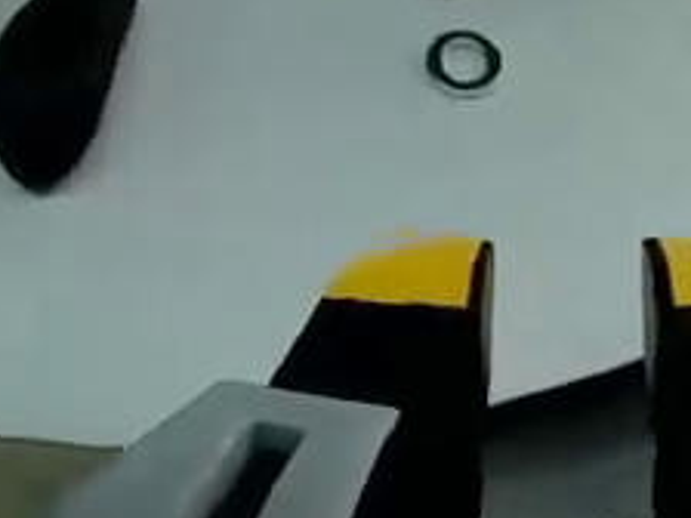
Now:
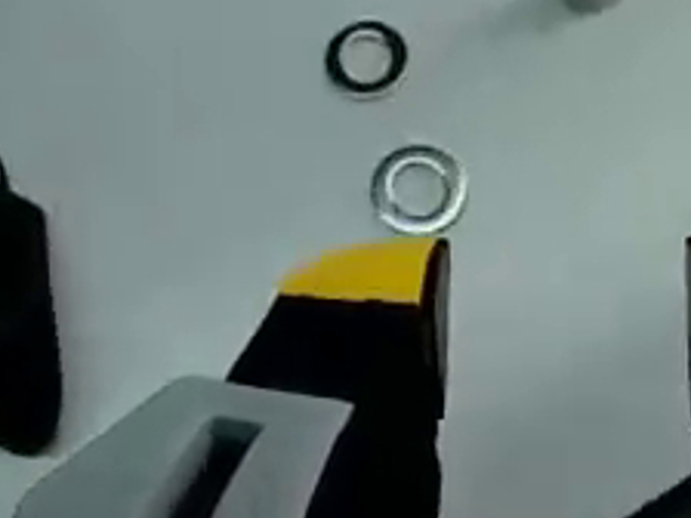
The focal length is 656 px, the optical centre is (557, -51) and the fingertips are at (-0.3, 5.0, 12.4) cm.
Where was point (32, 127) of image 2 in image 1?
out of view
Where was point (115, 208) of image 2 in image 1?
[197, 22]
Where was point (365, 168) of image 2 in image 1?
[426, 39]
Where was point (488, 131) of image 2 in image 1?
[532, 41]
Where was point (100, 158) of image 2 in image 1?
out of view
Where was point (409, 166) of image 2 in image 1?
[462, 46]
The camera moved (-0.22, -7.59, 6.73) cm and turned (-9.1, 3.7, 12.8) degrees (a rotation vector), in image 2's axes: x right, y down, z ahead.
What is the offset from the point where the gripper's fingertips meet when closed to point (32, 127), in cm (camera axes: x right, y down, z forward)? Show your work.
Same point in image 1: out of view, so can't triangulate
Depth ≈ 22.0 cm
Right of the camera ≈ -24.1 cm
Down from the camera ≈ 8.2 cm
Offset = (right, down, depth) - fingertips = (-24.1, 8.2, 22.0) - (-0.3, 5.0, 12.4) = (-23.8, 3.2, 9.6) cm
Between the fingers? no
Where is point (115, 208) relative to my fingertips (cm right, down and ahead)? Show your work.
Same point in image 1: (197, 22)
Lens distortion: too large to triangulate
Depth ≈ 21.1 cm
Right of the camera ≈ -18.3 cm
Down from the camera ≈ 10.7 cm
Offset = (right, down, depth) - fingertips = (-18.3, 10.7, 21.1) - (-0.3, 5.0, 12.4) = (-18.0, 5.7, 8.7) cm
Between the fingers? no
